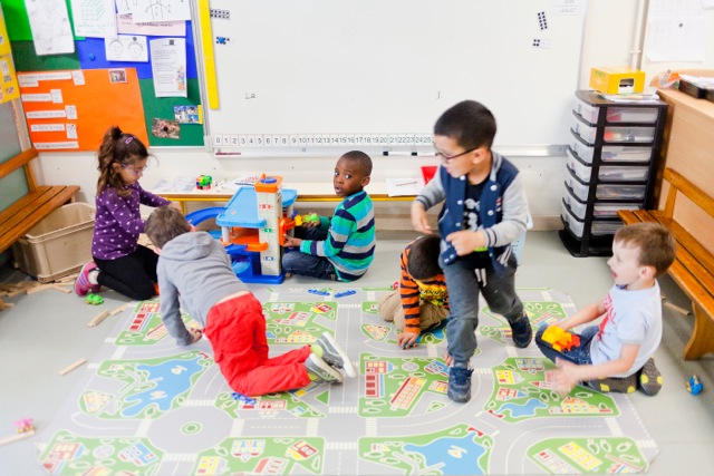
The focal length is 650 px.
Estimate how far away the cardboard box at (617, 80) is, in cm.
368.9
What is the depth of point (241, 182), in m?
4.098
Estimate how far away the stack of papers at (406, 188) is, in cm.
403.9
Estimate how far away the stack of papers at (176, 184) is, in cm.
410.9
